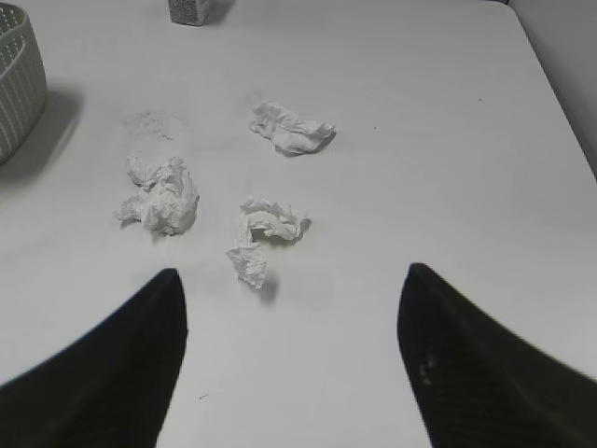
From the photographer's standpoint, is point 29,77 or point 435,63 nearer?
point 29,77

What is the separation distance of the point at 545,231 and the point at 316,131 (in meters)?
0.21

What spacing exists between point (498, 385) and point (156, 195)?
0.35m

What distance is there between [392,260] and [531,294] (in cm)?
10.2

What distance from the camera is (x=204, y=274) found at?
13.56 inches

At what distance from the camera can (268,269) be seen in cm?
34.9

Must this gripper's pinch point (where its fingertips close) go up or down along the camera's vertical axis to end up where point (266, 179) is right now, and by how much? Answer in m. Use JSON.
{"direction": "up", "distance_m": 0.050}

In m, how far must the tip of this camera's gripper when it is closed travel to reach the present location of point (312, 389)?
0.19

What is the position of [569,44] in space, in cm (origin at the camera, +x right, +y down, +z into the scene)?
(31.2, -18.9, 53.6)

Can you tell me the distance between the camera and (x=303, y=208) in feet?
1.28

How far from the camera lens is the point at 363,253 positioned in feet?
1.19

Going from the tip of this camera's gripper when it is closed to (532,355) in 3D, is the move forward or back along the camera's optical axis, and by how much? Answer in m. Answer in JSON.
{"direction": "back", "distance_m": 0.042}

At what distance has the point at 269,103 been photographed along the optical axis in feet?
1.52

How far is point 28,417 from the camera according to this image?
0.06 metres

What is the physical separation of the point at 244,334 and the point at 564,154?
0.35 m

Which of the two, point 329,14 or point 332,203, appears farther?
point 329,14

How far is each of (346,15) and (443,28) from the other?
0.420 feet

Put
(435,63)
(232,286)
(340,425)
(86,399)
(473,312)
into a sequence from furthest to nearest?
1. (435,63)
2. (232,286)
3. (340,425)
4. (473,312)
5. (86,399)

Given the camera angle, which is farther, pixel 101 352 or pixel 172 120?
pixel 172 120

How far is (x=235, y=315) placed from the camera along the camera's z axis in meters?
0.32

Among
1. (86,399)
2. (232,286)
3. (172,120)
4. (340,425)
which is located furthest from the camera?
(172,120)

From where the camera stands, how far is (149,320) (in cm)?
9.3

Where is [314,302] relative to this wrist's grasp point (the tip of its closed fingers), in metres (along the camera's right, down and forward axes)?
(0.011, 0.044, 0.209)

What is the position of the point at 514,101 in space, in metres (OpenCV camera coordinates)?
(0.230, -0.114, 0.497)

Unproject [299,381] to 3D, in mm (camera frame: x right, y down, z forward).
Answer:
(0, 111, 293)

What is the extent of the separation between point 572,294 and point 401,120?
0.734ft

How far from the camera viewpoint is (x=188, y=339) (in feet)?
1.02
